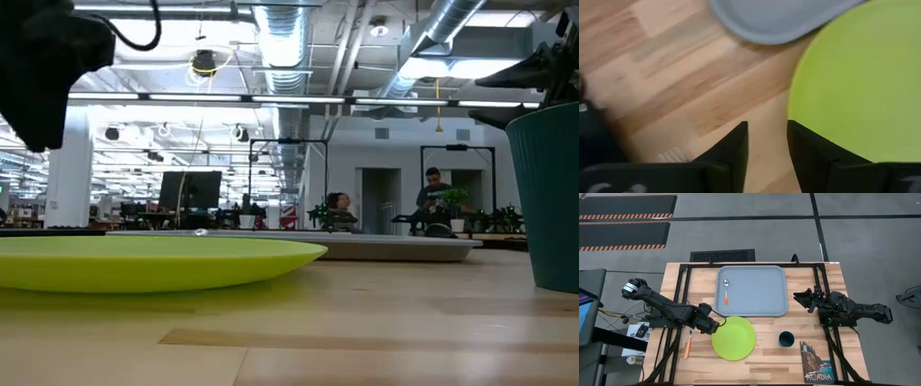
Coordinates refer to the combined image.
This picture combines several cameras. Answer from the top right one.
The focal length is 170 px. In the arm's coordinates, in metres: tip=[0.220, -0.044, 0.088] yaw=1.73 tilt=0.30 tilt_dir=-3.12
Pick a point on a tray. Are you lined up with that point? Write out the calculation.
Tray: at (777, 21)
Where the gripper would land: (755, 109)
Error right in the image ≈ 0.025 m
Error up in the image ≈ 0.108 m
Image right, in the arm's axes = (cos(yaw), sin(yaw)) = (cos(1.73), sin(1.73)) = (-0.159, 0.987)
Image up, in the arm's axes = (-sin(yaw), cos(yaw)) = (-0.987, -0.159)
Move = error right · image right + error up · image up = 0.025 · (-0.159, 0.987) + 0.108 · (-0.987, -0.159) = (-0.111, 0.008) m
Goal = tip + move = (0.220, -0.044) + (-0.111, 0.008) = (0.109, -0.036) m
Distance to move = √((-0.111)² + 0.008²) = 0.111 m
Lined up (within 0.02 m)? 0.111 ≥ 0.02, so no
